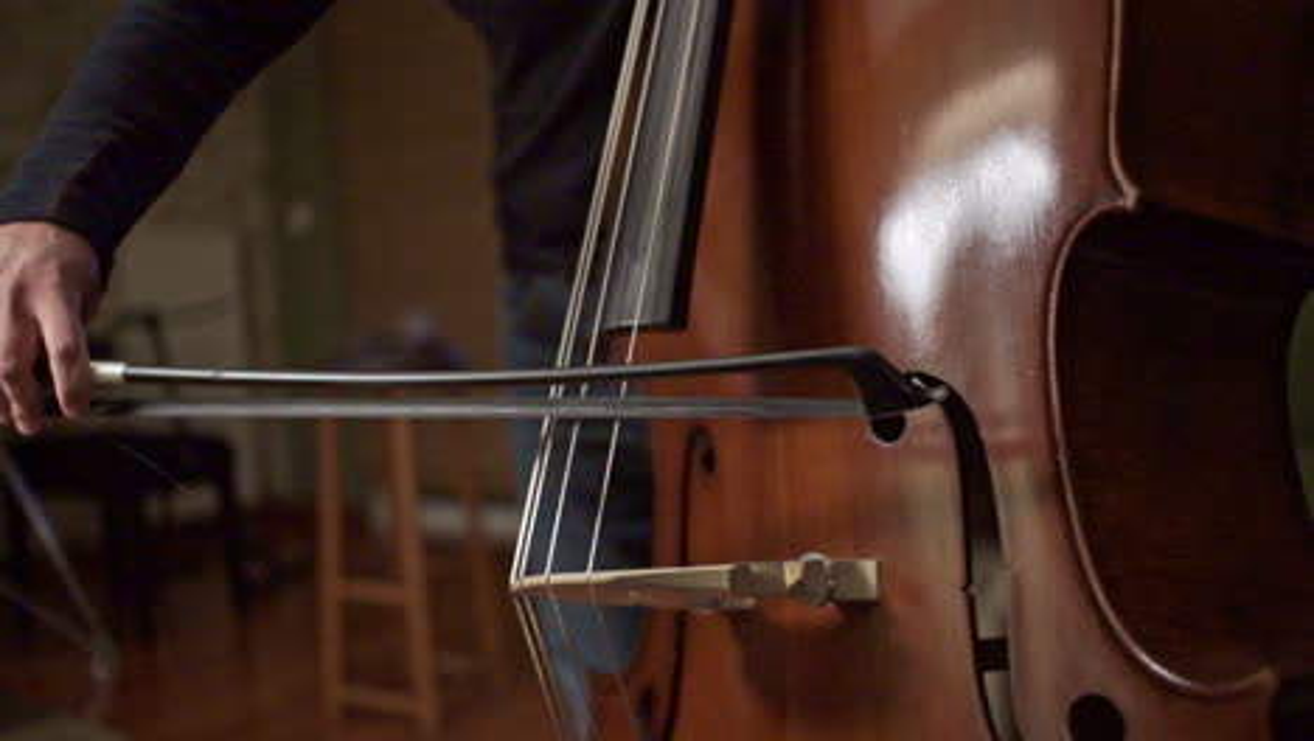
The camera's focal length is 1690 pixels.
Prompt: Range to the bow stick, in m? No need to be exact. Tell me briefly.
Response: I'd estimate 1.2 metres.

